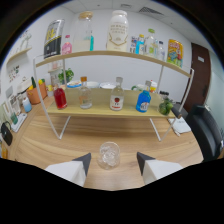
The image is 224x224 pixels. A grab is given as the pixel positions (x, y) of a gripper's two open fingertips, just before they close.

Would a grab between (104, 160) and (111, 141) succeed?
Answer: No

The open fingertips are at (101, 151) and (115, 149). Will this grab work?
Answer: No

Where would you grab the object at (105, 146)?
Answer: [[98, 152], [121, 160]]

